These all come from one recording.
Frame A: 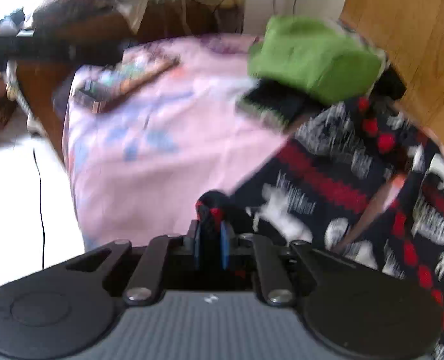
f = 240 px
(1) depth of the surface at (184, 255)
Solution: ~0.086 m
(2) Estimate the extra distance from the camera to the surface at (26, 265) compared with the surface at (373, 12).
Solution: ~0.378 m
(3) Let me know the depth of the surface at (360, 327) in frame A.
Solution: ~0.040 m
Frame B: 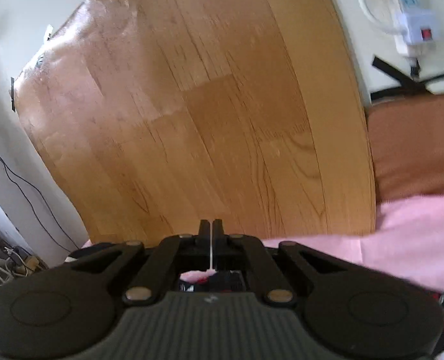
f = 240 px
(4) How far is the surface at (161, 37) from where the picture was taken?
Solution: ~0.286 m
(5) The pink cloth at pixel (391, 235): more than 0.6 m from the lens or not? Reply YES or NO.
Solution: NO
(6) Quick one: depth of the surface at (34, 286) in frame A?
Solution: ~0.046 m
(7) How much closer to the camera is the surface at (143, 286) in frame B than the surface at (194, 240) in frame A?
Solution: 0.042 m
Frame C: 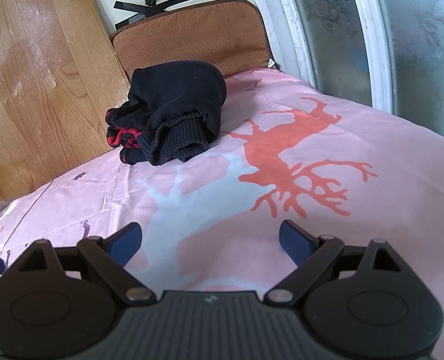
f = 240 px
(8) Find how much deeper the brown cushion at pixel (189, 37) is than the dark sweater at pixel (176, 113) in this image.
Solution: ~0.144 m
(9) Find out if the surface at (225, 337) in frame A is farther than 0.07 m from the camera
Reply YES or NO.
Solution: NO
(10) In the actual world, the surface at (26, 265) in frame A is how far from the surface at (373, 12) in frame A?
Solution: ~1.418 m
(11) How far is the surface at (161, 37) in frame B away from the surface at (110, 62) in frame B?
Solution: ~0.103 m
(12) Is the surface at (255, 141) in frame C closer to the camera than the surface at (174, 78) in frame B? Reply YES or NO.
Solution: YES
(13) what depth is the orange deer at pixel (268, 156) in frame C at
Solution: ~0.231 m
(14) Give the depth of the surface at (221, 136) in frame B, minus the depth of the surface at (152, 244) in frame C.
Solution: 0.185 m
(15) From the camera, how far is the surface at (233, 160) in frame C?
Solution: ~0.247 m
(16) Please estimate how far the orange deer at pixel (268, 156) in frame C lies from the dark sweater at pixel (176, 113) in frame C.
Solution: ~0.130 m
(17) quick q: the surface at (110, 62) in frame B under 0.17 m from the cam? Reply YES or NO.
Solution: NO
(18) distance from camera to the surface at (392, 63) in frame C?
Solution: ~0.255 m
